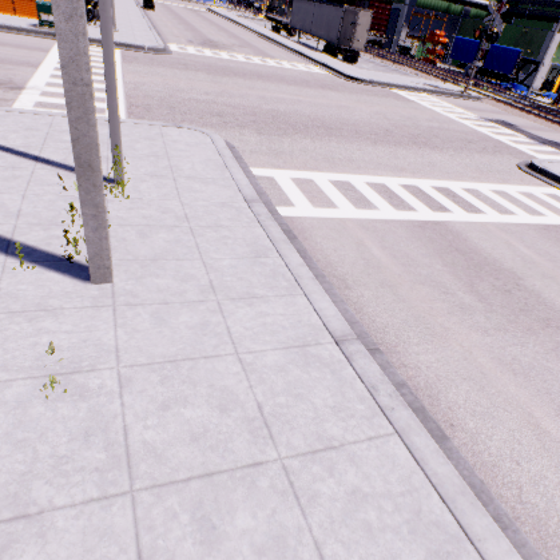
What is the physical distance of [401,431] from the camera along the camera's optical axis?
4.09 m

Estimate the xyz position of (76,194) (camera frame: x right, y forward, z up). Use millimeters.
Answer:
(-3496, 7732, 1413)

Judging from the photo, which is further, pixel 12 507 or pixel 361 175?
pixel 361 175

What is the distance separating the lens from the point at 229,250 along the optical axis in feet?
22.4

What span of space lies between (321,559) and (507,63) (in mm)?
48302

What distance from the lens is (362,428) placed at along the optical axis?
408 cm

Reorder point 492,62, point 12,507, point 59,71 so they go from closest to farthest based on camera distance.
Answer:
1. point 12,507
2. point 59,71
3. point 492,62

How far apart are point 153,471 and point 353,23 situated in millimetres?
42297

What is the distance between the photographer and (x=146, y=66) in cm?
2143

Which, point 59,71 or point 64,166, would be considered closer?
point 64,166

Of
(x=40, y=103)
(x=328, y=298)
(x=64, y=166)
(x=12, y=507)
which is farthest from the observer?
(x=40, y=103)

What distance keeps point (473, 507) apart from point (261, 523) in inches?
73.5

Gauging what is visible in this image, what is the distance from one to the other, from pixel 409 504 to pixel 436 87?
3430 cm

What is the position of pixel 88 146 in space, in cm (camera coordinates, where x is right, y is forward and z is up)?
(-197, 471, 134)

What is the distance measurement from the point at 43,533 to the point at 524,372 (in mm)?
5815

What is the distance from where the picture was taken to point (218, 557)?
9.32ft

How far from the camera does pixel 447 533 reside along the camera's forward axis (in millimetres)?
3226

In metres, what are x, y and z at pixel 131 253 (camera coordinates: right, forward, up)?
(-2.13, 6.30, 0.34)

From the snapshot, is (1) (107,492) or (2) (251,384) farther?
(2) (251,384)

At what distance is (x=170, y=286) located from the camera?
5.72 metres

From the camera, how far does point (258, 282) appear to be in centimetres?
614

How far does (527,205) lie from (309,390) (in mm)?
10999

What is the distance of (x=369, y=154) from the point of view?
568 inches
